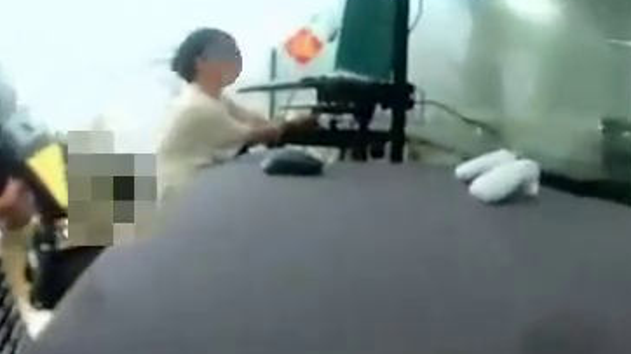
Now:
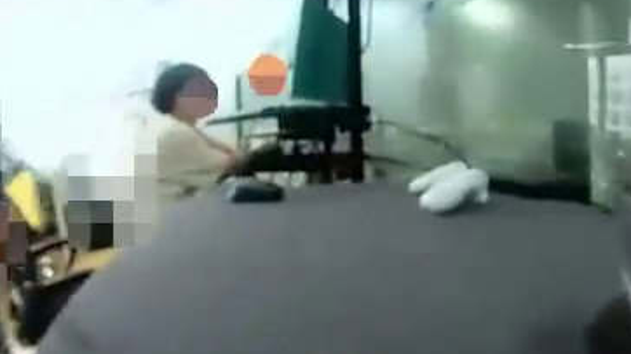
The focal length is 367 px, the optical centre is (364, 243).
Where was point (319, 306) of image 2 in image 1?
[368, 298]
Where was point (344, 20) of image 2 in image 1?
out of view
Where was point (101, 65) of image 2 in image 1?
[135, 33]
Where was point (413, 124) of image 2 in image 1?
[456, 108]
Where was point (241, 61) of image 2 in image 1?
[278, 35]
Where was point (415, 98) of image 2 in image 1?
[458, 82]
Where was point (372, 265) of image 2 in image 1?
[422, 255]
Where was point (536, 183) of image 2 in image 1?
[580, 179]
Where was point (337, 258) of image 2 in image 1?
[383, 244]
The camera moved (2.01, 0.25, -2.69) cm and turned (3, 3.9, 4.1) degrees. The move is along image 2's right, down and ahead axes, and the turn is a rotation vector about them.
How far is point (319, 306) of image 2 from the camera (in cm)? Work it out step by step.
Match in image 1: (368, 298)
Lens distortion: small
Without the rotation = (368, 298) rotated by (-3, -3.9, -4.1) degrees = (348, 318)
Shift in x = 348 - 319 = 29 px
Pixels from centre = 348 - 364 = -16 px
Depth = (focal length · move right - pixels from centre · move ahead) / shift = (367 · 2.01 - (-16) · (-2.69)) / 29 = (737.67 - 43.04) / 29 = 694.63 / 29 = 24.0 cm
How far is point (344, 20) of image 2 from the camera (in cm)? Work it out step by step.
Match in image 1: out of view, so can't triangulate
Depth ≈ 81.5 cm
